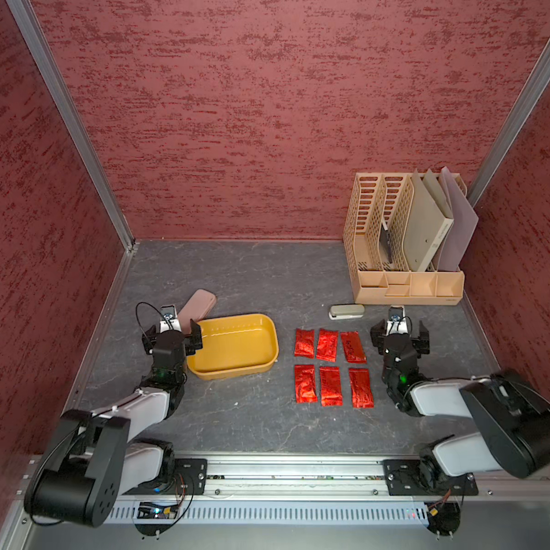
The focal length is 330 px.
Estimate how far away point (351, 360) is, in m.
0.932
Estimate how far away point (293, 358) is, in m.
0.944
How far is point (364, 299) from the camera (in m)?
1.063
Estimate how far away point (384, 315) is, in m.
1.039
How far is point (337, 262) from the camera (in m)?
1.180
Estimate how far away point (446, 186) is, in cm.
96.9
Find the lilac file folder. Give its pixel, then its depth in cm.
(453, 252), 102.8 cm
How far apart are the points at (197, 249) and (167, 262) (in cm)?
11.8
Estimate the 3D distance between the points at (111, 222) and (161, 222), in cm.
16.7
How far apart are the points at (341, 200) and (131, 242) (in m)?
0.788
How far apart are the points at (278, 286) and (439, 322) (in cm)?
51.6
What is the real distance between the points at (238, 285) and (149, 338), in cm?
37.5
